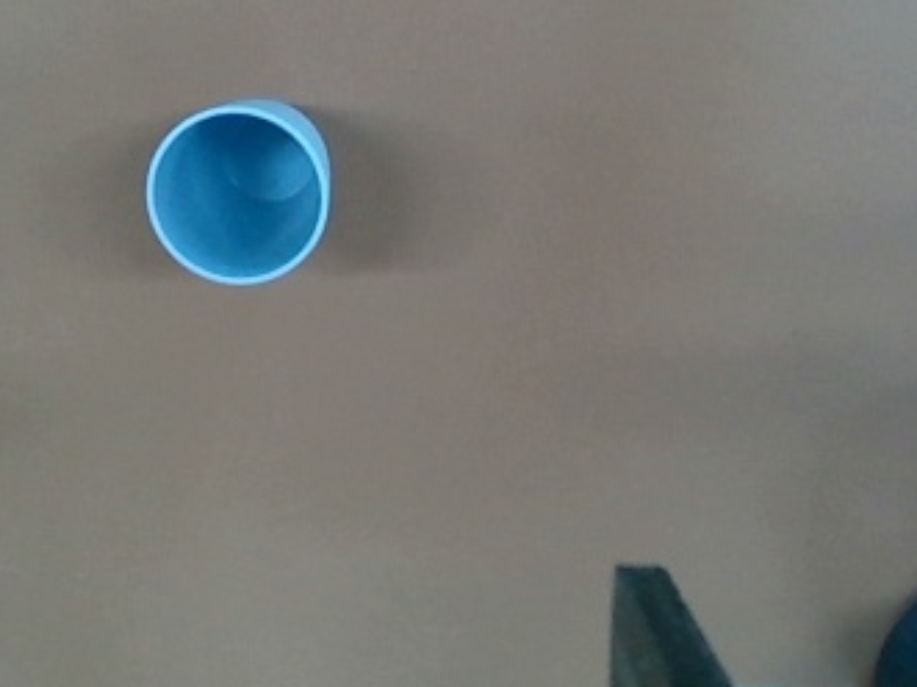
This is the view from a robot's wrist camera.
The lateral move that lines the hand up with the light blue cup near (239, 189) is 5.9 cm left.
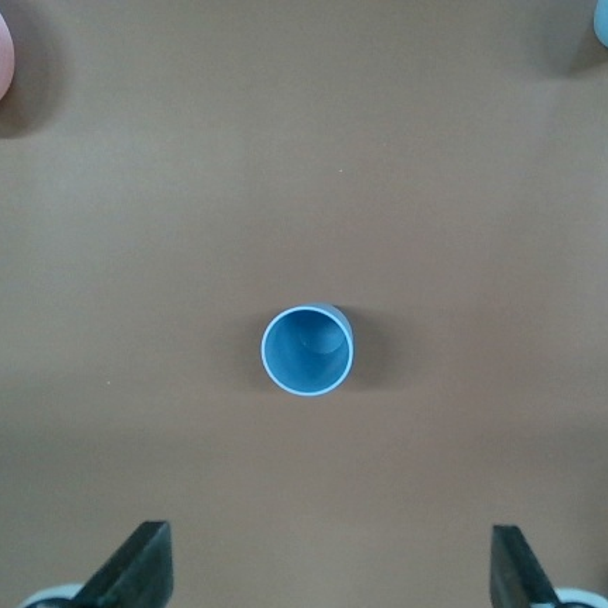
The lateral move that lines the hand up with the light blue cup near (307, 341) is 5.3 cm left.
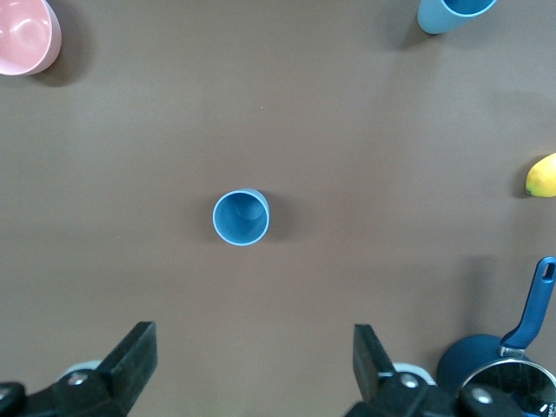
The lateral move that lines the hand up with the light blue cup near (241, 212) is 5.0 cm left.
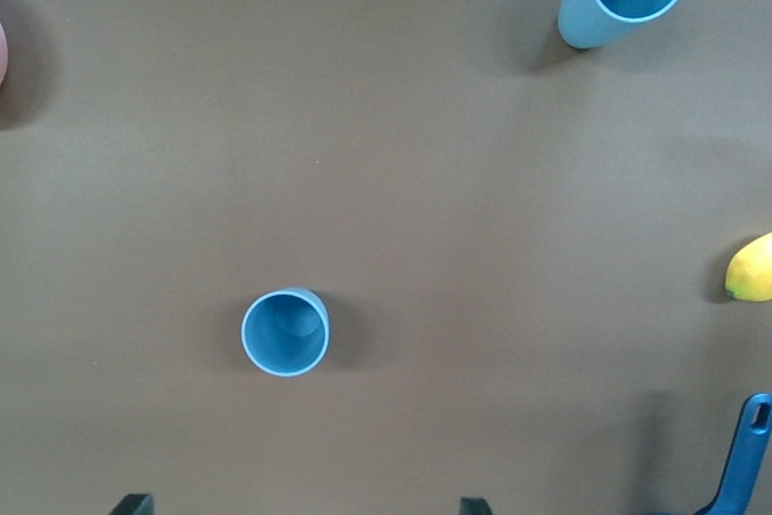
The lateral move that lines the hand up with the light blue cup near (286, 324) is 5.0 cm left.
